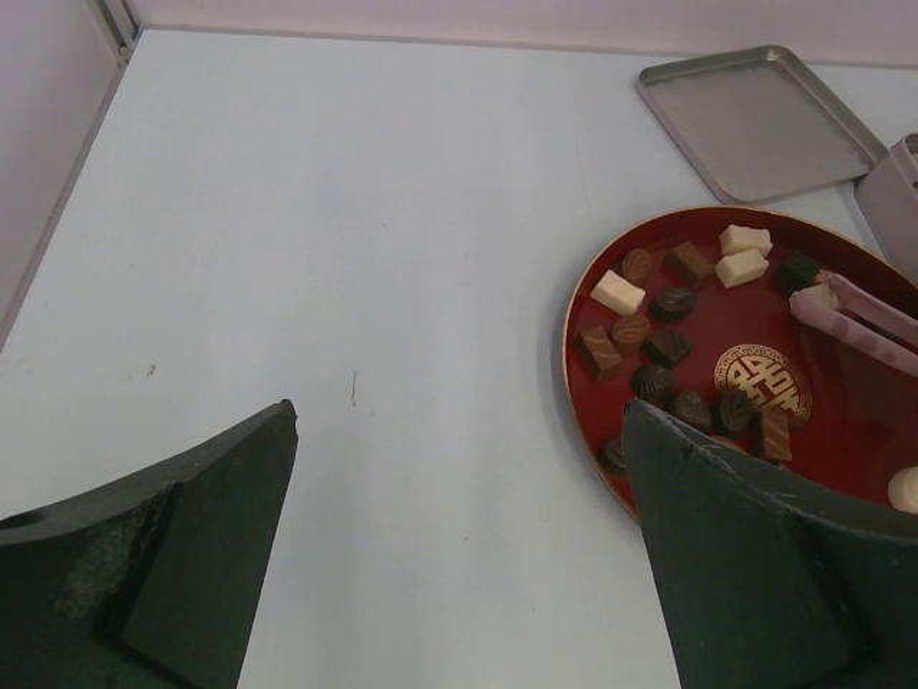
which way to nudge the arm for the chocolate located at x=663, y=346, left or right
Hmm, right.
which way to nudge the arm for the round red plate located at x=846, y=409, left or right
Hmm, right.
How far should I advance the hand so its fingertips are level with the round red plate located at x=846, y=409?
Close to 13.6 centimetres.
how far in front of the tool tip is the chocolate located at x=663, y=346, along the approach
It's 17.1 centimetres.
